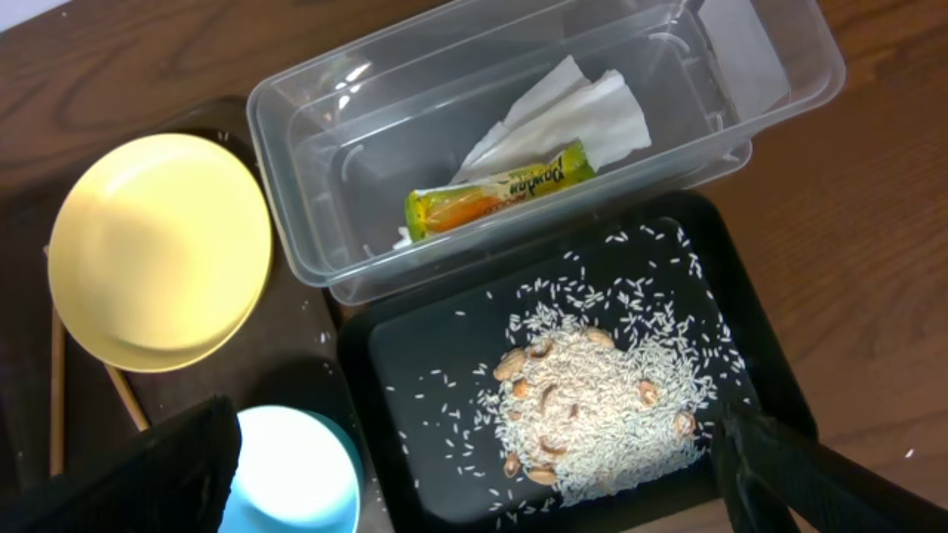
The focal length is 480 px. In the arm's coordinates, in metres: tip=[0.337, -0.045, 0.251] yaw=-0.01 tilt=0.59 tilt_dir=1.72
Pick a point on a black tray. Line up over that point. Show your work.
Black tray: at (409, 338)
Spot straight below the gripper: (509, 368)
Offset right in the image ≈ -0.073 m
Offset up in the image ≈ 0.021 m
Image right, in the arm's axes = (cos(yaw), sin(yaw)) = (cos(-0.01), sin(-0.01)) = (1.000, -0.010)
Image up, in the arm's axes = (-sin(yaw), cos(yaw)) = (0.010, 1.000)
Move = offset right × image right + offset up × image up = -0.073 × (1.000, -0.010) + 0.021 × (0.010, 1.000) = (-0.073, 0.022) m
Goal = tip + move = (0.337, -0.045) + (-0.073, 0.022) = (0.264, -0.023) m
Length of the move = √((-0.073)² + 0.022²) = 0.076 m
Lined up before the move (within 0.02 m)? 0.076 ≥ 0.02, so no
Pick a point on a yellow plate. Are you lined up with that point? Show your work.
Yellow plate: at (159, 243)
Spot straight below the gripper: (509, 368)
Offset right in the image ≈ -0.281 m
Offset up in the image ≈ 0.095 m
Image right, in the arm's axes = (cos(yaw), sin(yaw)) = (cos(-0.01), sin(-0.01)) = (1.000, -0.010)
Image up, in the arm's axes = (-sin(yaw), cos(yaw)) = (0.010, 1.000)
Move = offset right × image right + offset up × image up = -0.281 × (1.000, -0.010) + 0.095 × (0.010, 1.000) = (-0.280, 0.098) m
Goal = tip + move = (0.337, -0.045) + (-0.280, 0.098) = (0.057, 0.053) m
Length of the move = √((-0.280)² + 0.098²) = 0.297 m
Lined up (within 0.02 m)? 0.297 ≥ 0.02, so no
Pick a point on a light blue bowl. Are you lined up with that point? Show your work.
Light blue bowl: at (298, 478)
Spot straight below the gripper: (509, 368)
Offset right in the image ≈ -0.154 m
Offset up in the image ≈ -0.082 m
Image right, in the arm's axes = (cos(yaw), sin(yaw)) = (cos(-0.01), sin(-0.01)) = (1.000, -0.010)
Image up, in the arm's axes = (-sin(yaw), cos(yaw)) = (0.010, 1.000)
Move = offset right × image right + offset up × image up = -0.154 × (1.000, -0.010) + (-0.082) × (0.010, 1.000) = (-0.155, -0.080) m
Goal = tip + move = (0.337, -0.045) + (-0.155, -0.080) = (0.182, -0.125) m
Length of the move = √((-0.155)² + (-0.080)²) = 0.174 m
Lined up (within 0.02 m)? 0.174 ≥ 0.02, so no
